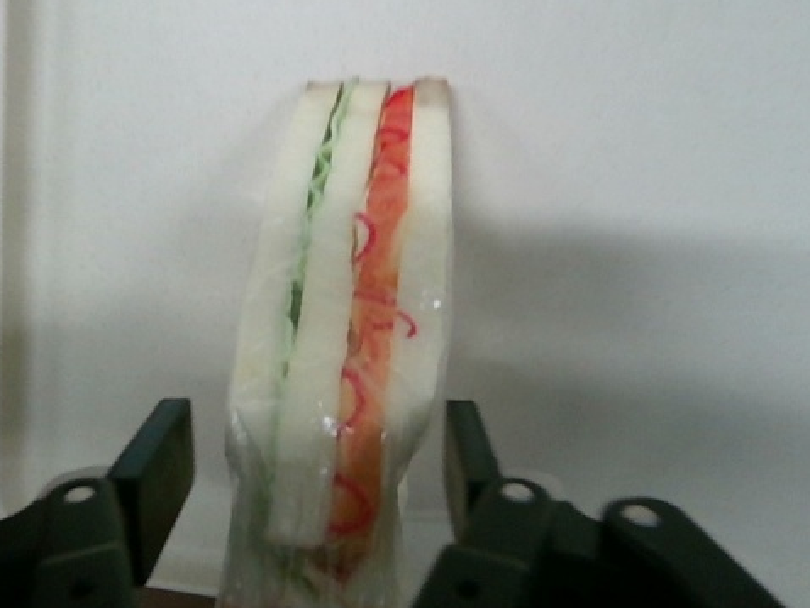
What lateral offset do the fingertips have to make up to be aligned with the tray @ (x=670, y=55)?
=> Right by 10.7 centimetres.
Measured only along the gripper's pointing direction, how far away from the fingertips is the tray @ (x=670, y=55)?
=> 5.9 centimetres.
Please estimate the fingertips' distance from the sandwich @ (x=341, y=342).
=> 2.9 centimetres.
